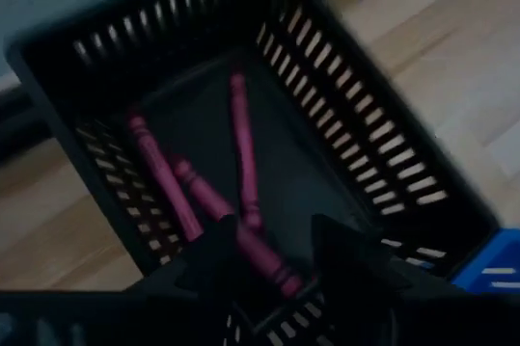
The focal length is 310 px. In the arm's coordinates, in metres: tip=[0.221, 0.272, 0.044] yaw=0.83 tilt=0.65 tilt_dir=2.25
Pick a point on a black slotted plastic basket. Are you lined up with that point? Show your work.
Black slotted plastic basket: pixel (351, 161)
Where the gripper would land, going straight down: (262, 241)
Error right in the picture ≈ 0.043 m
Error up in the picture ≈ 0.038 m
Picture right, in the arm's axes = (cos(yaw), sin(yaw)) = (cos(0.83), sin(0.83)) = (0.675, 0.738)
Picture up, in the arm's axes = (-sin(yaw), cos(yaw)) = (-0.738, 0.675)
Move = error right × picture right + error up × picture up = 0.043 × (0.675, 0.738) + 0.038 × (-0.738, 0.675) = (0.001, 0.057) m
Target = tip + move = (0.221, 0.272) + (0.001, 0.057) = (0.222, 0.329) m
Length of the move = √(0.001² + 0.057²) = 0.057 m
Lined up (within 0.02 m)? 0.057 ≥ 0.02, so no
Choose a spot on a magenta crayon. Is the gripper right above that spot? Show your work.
Magenta crayon: pixel (253, 220)
Where the gripper would land, going straight down: (262, 241)
Error right in the picture ≈ -0.005 m
Error up in the picture ≈ 0.010 m
Picture right, in the arm's axes = (cos(yaw), sin(yaw)) = (cos(0.83), sin(0.83)) = (0.675, 0.738)
Picture up, in the arm's axes = (-sin(yaw), cos(yaw)) = (-0.738, 0.675)
Move = error right × picture right + error up × picture up = -0.005 × (0.675, 0.738) + 0.010 × (-0.738, 0.675) = (-0.011, 0.003) m
Target = tip + move = (0.221, 0.272) + (-0.011, 0.003) = (0.210, 0.275) m
Length of the move = √((-0.011)² + 0.003²) = 0.011 m
Lined up (within 0.02 m)? 0.011 < 0.02, so yes
